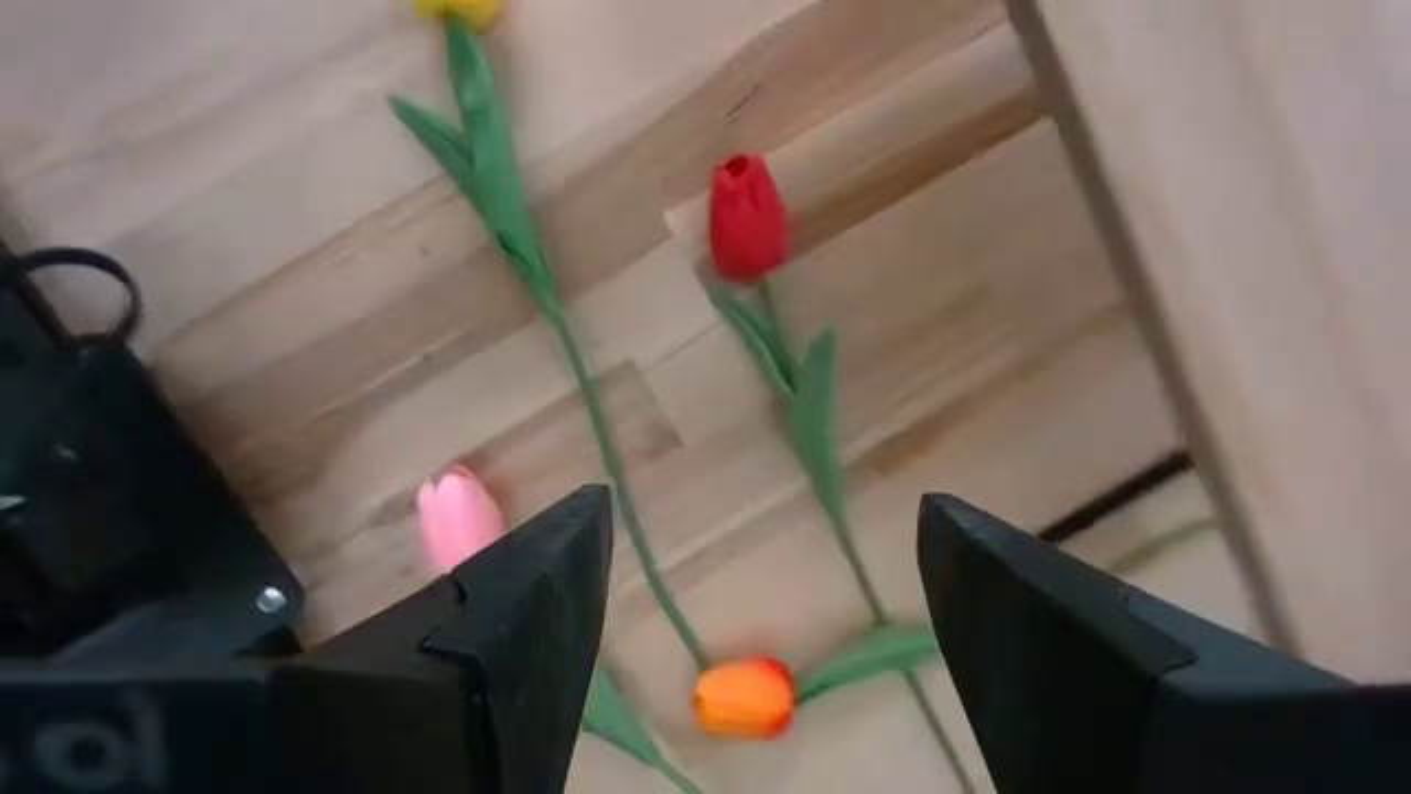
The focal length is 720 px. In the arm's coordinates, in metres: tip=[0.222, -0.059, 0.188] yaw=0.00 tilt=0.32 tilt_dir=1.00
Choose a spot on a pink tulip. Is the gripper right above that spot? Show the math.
Pink tulip: pixel (464, 519)
Spot straight below the gripper: (654, 410)
Offset right in the picture ≈ -0.075 m
Offset up in the picture ≈ -0.037 m
Picture right, in the arm's axes = (cos(yaw), sin(yaw)) = (cos(0.00), sin(0.00)) = (1.000, 0.000)
Picture up, in the arm's axes = (-sin(yaw), cos(yaw)) = (0.000, 1.000)
Move = offset right × picture right + offset up × picture up = -0.075 × (1.000, 0.000) + (-0.037) × (0.000, 1.000) = (-0.075, -0.037) m
New position = tip + move = (0.222, -0.059) + (-0.075, -0.037) = (0.147, -0.096) m
Distance to move = √((-0.075)² + (-0.037)²) = 0.084 m
Lined up (within 0.02 m)? 0.084 ≥ 0.02, so no
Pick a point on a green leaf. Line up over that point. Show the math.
Green leaf: pixel (766, 351)
Spot straight below the gripper: (654, 410)
Offset right in the picture ≈ 0.048 m
Offset up in the picture ≈ 0.025 m
Picture right, in the arm's axes = (cos(yaw), sin(yaw)) = (cos(0.00), sin(0.00)) = (1.000, 0.000)
Picture up, in the arm's axes = (-sin(yaw), cos(yaw)) = (0.000, 1.000)
Move = offset right × picture right + offset up × picture up = 0.048 × (1.000, 0.000) + 0.025 × (0.000, 1.000) = (0.048, 0.025) m
New position = tip + move = (0.222, -0.059) + (0.048, 0.025) = (0.270, -0.034) m
Distance to move = √(0.048² + 0.025²) = 0.054 m
Lined up already (within 0.02 m)? 0.054 ≥ 0.02, so no
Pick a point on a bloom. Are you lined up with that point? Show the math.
Bloom: pixel (746, 206)
Spot straight below the gripper: (654, 410)
Offset right in the picture ≈ 0.033 m
Offset up in the picture ≈ 0.081 m
Picture right, in the arm's axes = (cos(yaw), sin(yaw)) = (cos(0.00), sin(0.00)) = (1.000, 0.000)
Picture up, in the arm's axes = (-sin(yaw), cos(yaw)) = (0.000, 1.000)
Move = offset right × picture right + offset up × picture up = 0.033 × (1.000, 0.000) + 0.081 × (0.000, 1.000) = (0.033, 0.081) m
New position = tip + move = (0.222, -0.059) + (0.033, 0.081) = (0.255, 0.022) m
Distance to move = √(0.033² + 0.081²) = 0.087 m
Lined up (within 0.02 m)? 0.087 ≥ 0.02, so no
